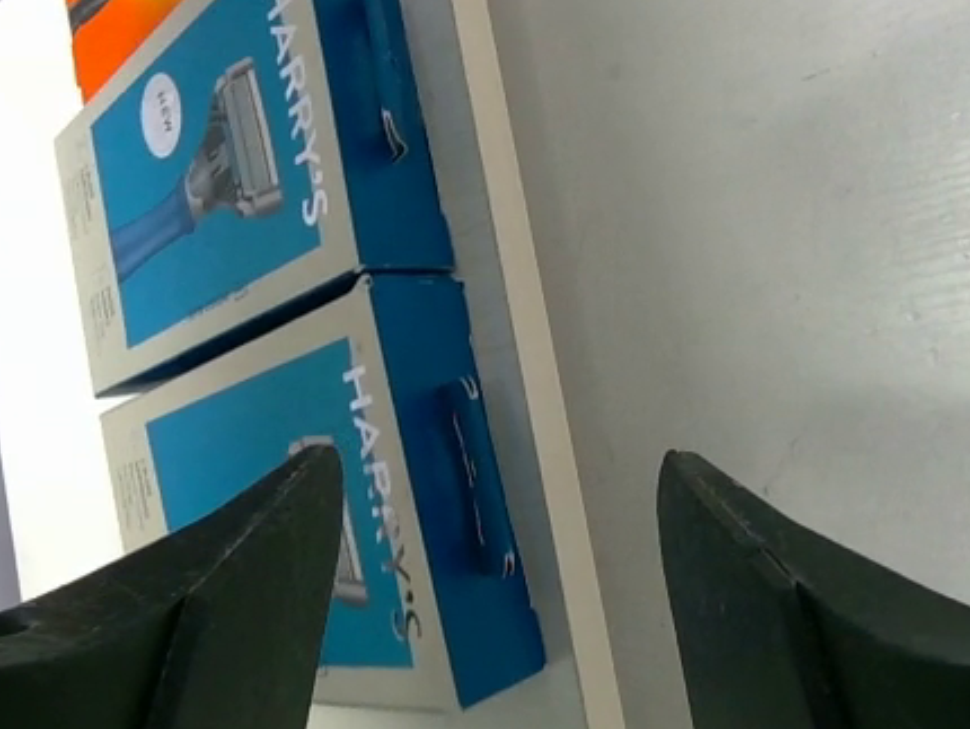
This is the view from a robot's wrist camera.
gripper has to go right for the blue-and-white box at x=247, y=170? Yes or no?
no
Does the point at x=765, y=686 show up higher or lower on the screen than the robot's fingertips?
lower
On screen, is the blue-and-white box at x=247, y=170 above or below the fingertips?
above
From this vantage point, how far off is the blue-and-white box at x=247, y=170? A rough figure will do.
around 0.26 meters
